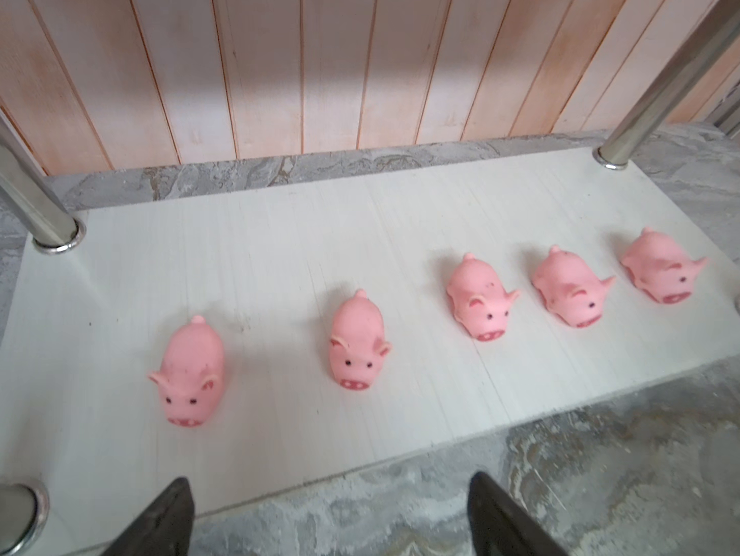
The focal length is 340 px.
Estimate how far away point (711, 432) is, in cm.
25.8
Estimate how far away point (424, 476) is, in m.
0.230
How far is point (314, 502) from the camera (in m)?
0.218
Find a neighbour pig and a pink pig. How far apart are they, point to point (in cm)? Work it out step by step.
Neighbour pig: at (663, 272), depth ≈ 22.1 cm
Pink pig: at (188, 378), depth ≈ 16.1 cm
Gap across the image ≈ 28.6 cm
Depth gap = 22.1 - 16.1 = 6.0 cm
Total distance = sqrt(gap across the image^2 + depth gap^2) = sqrt(28.6^2 + 6.0^2) = 29.2 cm
